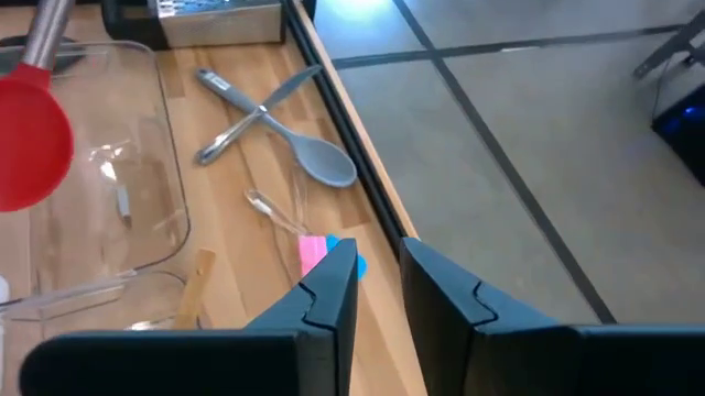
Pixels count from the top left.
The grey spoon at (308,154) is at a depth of 0.47 m.
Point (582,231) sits 1.64 m from the camera.
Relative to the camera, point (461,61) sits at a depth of 2.02 m.
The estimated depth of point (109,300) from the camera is 0.35 m.
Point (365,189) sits 0.48 m from the camera.
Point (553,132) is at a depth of 1.92 m.
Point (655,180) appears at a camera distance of 1.92 m.
